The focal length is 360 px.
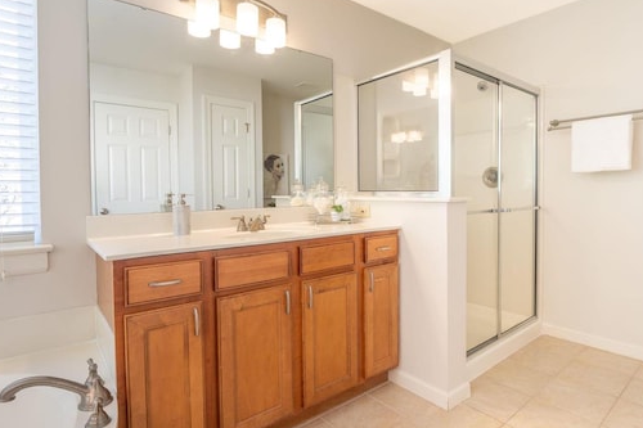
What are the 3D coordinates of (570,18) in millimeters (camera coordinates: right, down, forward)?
(1832, -1439, 2435)

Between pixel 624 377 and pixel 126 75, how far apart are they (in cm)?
319

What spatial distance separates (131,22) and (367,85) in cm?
144

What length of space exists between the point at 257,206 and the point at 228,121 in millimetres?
502

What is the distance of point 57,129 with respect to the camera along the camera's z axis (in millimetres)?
1627

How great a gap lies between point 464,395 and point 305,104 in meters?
1.94

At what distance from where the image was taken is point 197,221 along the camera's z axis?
1950mm

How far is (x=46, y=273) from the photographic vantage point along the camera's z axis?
1.65 meters

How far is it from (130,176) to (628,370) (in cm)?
304

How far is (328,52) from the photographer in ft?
7.92

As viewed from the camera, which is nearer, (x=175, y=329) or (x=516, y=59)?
(x=175, y=329)

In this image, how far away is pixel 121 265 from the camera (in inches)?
50.2

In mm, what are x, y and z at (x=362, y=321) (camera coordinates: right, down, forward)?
(223, 569, 1928)

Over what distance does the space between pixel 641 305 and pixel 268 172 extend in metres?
2.57

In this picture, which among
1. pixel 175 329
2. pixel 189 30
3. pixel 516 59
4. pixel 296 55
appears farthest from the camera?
pixel 516 59

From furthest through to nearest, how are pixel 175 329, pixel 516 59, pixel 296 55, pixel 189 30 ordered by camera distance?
pixel 516 59 → pixel 296 55 → pixel 189 30 → pixel 175 329

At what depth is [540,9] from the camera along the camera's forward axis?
2.54 meters

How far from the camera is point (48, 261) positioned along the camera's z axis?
1644mm

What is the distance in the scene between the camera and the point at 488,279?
7.94 ft

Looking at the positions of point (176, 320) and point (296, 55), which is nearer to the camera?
point (176, 320)

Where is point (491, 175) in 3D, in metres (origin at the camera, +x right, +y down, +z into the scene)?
(1.16, -0.26, 2.35)

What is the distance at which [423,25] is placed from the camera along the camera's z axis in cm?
287

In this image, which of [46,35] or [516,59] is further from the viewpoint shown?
[516,59]
